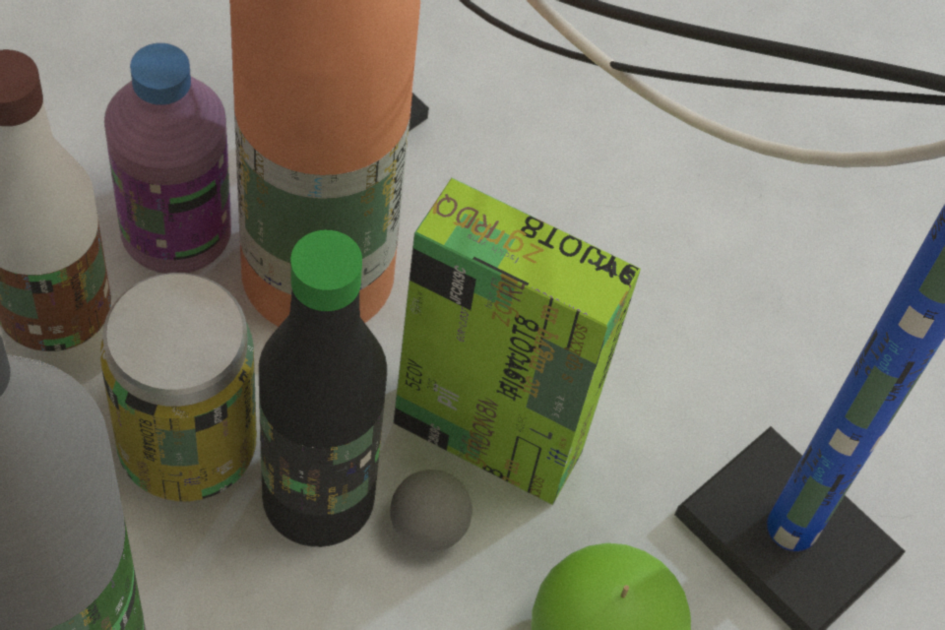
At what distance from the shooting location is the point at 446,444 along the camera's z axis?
939mm

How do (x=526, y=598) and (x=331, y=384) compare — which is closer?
(x=331, y=384)

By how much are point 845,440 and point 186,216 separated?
14.63 inches

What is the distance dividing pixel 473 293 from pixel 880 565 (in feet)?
0.920

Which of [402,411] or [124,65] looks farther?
[124,65]

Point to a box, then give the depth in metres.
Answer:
[507, 338], 0.823 metres

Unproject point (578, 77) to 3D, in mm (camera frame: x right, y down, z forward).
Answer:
(66, -149, 1090)

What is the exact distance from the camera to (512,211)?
31.56 inches

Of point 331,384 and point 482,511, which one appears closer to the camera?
point 331,384

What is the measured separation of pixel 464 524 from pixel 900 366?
0.252 meters

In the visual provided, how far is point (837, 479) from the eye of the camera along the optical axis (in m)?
0.844

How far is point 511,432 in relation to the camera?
2.931ft

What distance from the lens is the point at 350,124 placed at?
0.814 metres

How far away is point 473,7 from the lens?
0.869m

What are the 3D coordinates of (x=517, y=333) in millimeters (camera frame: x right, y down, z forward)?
(21, 9, 815)

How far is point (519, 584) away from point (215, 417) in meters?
0.187

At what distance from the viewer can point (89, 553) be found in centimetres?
68.6

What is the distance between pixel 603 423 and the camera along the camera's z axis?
0.964 m
